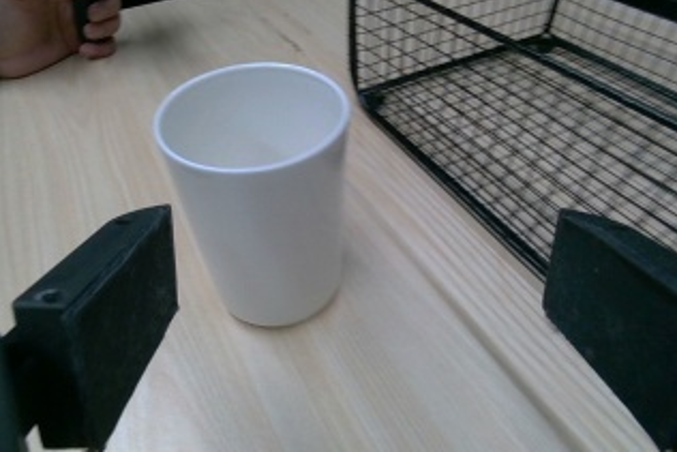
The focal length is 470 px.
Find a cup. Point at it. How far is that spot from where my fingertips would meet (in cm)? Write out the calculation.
Where the fingertips would meet: at (351, 222), depth ≈ 11.2 cm
Cup: at (256, 196), depth ≈ 15.6 cm
Forward = object depth - fingertip depth = 15.6 - 11.2 = 4.4 cm
Right of the fingertips ≈ -2.8 cm
Down from the fingertips ≈ -0.6 cm
Total distance = sqrt(forward^2 + right^2 + down^2) = sqrt(4.4^2 + (-2.8)^2 + (-0.6)^2) = 5.2 cm
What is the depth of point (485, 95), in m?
0.36
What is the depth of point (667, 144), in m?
0.31
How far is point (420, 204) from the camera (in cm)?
28.0
